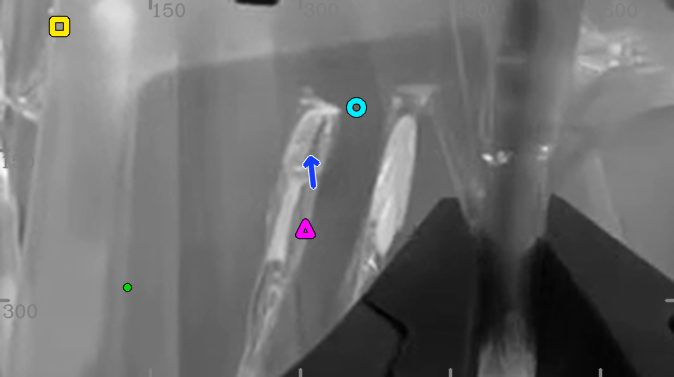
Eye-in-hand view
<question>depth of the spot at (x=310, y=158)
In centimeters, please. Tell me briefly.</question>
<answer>Roughly 34cm.</answer>
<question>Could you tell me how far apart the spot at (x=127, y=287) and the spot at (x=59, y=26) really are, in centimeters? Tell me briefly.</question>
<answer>roughly 10cm</answer>
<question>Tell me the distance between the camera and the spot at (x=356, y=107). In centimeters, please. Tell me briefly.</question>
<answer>Close to 35cm.</answer>
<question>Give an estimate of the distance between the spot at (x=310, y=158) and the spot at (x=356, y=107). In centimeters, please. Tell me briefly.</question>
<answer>It's about 3cm.</answer>
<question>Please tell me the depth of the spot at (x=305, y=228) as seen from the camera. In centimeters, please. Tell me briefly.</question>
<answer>The spot at (x=305, y=228) sits about 33cm away.</answer>
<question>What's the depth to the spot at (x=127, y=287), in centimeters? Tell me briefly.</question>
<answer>The spot at (x=127, y=287) sits about 33cm away.</answer>
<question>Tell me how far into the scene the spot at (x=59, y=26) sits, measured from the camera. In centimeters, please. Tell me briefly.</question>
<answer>Depth: 33cm.</answer>
